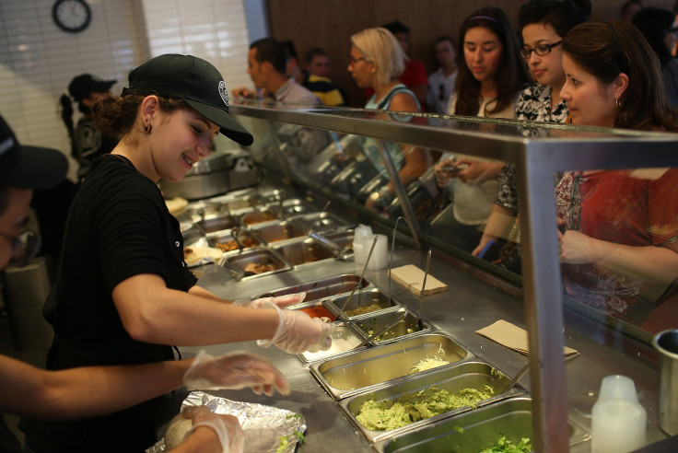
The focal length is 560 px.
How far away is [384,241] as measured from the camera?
8.68 feet

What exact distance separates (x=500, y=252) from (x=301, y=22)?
5094 mm

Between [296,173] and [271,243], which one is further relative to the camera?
[296,173]

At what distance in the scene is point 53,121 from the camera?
6.02 meters

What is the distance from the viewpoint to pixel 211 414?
140cm

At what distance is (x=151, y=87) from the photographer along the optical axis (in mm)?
1461

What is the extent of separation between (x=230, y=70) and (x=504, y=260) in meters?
4.17

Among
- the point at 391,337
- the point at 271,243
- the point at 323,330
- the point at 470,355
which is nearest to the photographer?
the point at 323,330

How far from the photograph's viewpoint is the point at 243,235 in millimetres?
3600

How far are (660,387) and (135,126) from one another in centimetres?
146

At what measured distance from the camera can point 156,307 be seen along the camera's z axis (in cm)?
115

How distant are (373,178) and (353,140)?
0.33m

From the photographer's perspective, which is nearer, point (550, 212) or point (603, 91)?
point (550, 212)

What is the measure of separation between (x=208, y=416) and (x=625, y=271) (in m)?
1.24

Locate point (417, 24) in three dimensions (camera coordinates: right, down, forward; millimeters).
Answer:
(1016, -2608, 7176)

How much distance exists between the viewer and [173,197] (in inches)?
174

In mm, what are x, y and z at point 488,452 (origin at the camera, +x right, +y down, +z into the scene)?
(400, 605, 1487)

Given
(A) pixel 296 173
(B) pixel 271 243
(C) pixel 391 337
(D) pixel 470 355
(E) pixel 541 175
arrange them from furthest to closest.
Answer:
(A) pixel 296 173
(B) pixel 271 243
(C) pixel 391 337
(D) pixel 470 355
(E) pixel 541 175

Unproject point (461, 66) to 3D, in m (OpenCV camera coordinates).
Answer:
(0.69, -0.90, 3.13)

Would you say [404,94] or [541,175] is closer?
[541,175]

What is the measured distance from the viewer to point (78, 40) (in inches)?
233

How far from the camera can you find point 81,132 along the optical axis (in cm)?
495

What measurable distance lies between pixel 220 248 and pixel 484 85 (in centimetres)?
179
